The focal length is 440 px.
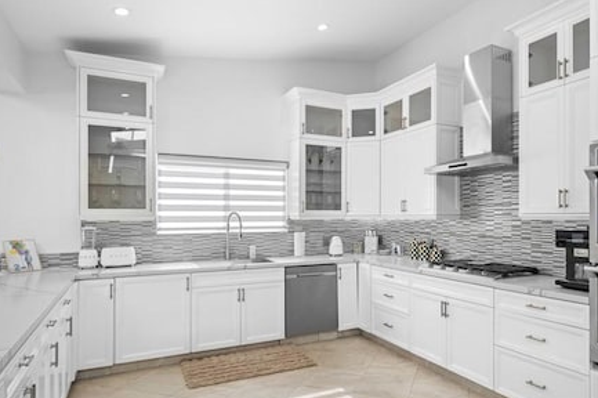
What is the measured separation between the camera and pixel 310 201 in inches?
193

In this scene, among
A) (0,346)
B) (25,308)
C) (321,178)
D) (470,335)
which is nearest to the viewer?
(0,346)

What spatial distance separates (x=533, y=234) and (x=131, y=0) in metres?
3.62

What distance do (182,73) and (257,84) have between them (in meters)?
0.78

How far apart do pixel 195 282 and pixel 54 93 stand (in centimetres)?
216

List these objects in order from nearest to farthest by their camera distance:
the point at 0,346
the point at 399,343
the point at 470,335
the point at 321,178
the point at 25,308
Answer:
the point at 0,346 → the point at 25,308 → the point at 470,335 → the point at 399,343 → the point at 321,178

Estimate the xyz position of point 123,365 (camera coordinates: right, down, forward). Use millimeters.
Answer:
(-1489, 1436, 3948)

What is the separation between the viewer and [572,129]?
2.71 m

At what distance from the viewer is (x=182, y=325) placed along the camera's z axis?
4.09m

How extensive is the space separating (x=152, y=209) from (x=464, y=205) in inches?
115

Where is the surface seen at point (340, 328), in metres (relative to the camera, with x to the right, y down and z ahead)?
(0.45, 1.37, 4.61)

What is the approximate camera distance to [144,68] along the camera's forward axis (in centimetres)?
428

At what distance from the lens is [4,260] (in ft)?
13.0

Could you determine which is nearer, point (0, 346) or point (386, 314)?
point (0, 346)

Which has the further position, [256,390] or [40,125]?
[40,125]

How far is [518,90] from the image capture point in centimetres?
339

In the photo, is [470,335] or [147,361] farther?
[147,361]

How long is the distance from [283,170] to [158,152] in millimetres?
1317

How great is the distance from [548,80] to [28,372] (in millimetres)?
3358

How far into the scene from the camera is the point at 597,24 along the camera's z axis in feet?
7.74

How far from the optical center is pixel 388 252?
508cm

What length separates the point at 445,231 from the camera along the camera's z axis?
168 inches

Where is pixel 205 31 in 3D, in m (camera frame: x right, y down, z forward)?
(-0.83, -1.52, 4.22)
